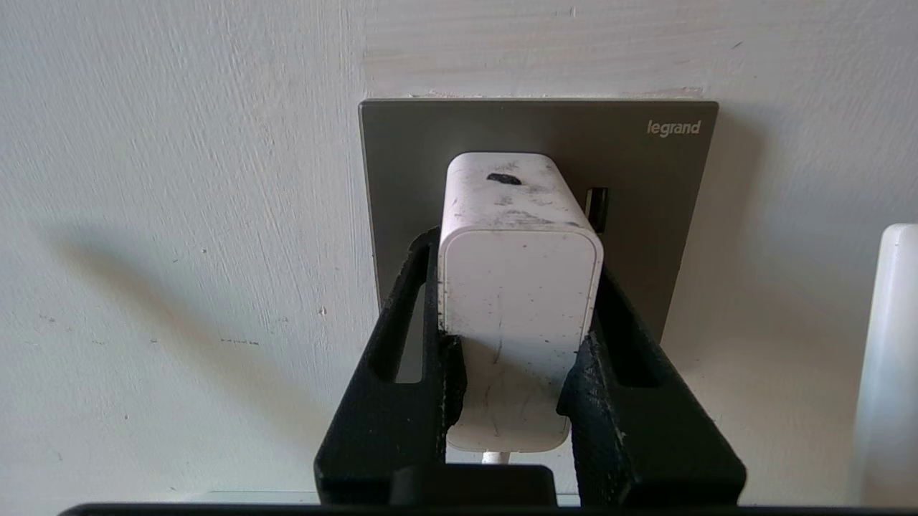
the white adapter located at (521, 248) depth value: 8.4 cm
the white adapter located at (521, 248) width: 2.9 cm
the white adapter located at (521, 248) long side: 7.1 cm
